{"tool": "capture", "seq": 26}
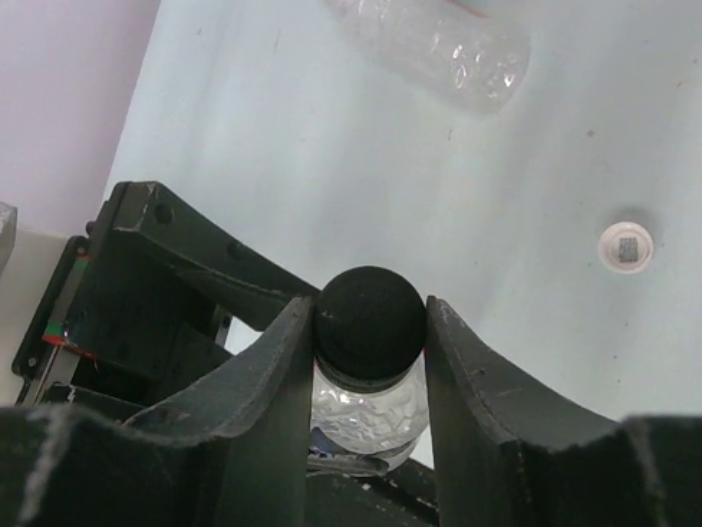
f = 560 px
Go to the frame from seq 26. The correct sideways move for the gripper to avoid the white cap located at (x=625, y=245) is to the left.
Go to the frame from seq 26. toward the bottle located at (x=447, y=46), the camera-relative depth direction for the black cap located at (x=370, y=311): farther
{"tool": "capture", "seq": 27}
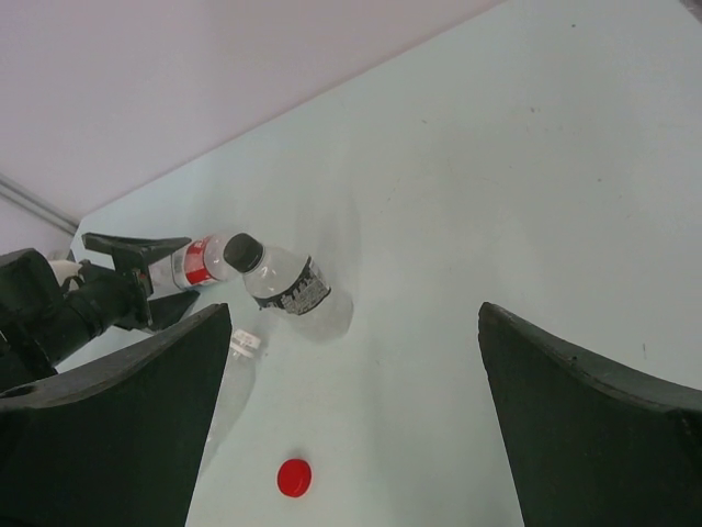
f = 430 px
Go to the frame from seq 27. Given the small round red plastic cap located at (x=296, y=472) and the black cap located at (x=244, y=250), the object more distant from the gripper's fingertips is the small round red plastic cap.
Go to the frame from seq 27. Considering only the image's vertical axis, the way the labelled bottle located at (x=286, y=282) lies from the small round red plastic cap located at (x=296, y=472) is up.
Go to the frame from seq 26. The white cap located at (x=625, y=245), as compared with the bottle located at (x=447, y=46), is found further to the right in the image.
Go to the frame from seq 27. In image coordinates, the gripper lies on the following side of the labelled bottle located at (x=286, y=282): right.
